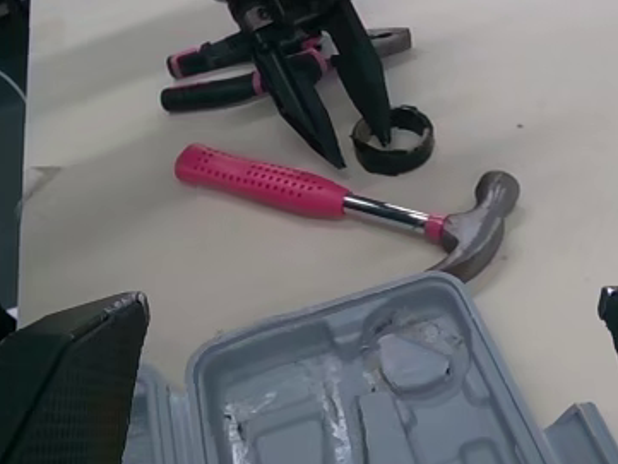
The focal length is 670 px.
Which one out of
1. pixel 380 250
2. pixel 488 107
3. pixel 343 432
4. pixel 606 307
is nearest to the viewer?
pixel 606 307

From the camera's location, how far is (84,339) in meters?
0.079

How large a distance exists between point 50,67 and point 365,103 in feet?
0.856

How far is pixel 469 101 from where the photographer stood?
380 mm

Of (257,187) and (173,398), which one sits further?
(257,187)

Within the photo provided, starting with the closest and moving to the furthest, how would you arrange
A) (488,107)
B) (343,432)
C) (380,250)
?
(343,432), (380,250), (488,107)

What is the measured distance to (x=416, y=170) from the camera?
0.352m

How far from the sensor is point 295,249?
1.091ft

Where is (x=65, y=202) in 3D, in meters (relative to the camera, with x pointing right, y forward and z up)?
(-0.141, 0.386, 0.017)

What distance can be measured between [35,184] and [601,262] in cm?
31.6

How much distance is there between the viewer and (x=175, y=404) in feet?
0.894

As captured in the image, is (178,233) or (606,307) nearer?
(606,307)

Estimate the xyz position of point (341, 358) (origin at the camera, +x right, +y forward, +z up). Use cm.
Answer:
(1.3, 28.0, -5.3)

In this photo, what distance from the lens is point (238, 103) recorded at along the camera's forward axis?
0.413 meters

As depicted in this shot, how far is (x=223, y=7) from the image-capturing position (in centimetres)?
49.3

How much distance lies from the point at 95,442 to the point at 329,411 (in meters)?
0.194

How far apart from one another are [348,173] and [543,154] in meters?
0.101

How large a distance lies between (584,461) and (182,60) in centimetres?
33.2

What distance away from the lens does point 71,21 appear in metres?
0.523

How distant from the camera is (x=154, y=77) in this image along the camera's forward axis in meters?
0.450

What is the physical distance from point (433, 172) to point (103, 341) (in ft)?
0.929

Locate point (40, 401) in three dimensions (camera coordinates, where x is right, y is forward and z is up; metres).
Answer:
(-0.027, 0.066, -0.017)

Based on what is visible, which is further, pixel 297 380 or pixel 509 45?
pixel 509 45
